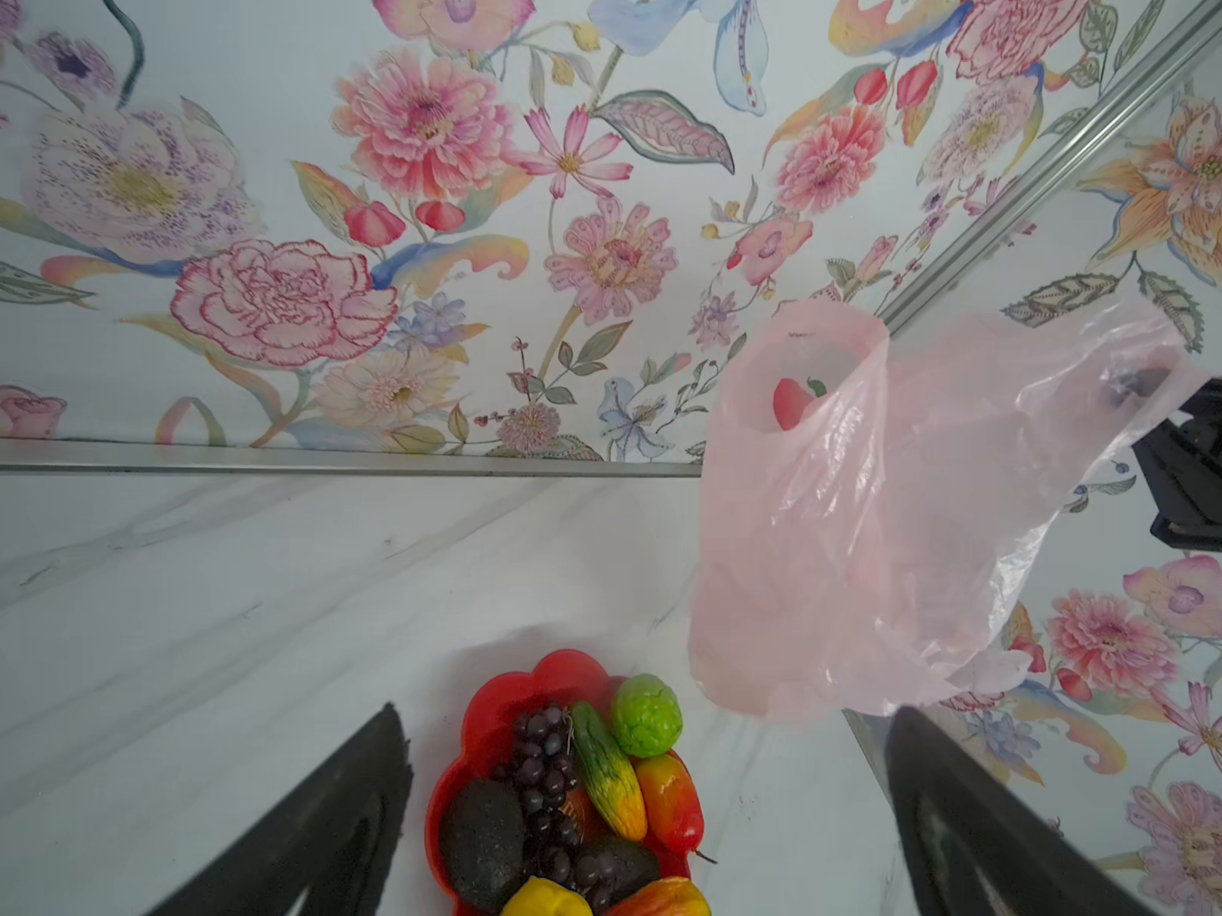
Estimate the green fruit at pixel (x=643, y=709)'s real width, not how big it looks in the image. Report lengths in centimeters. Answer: 6.5
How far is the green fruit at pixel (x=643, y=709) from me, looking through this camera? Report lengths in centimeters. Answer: 48.4
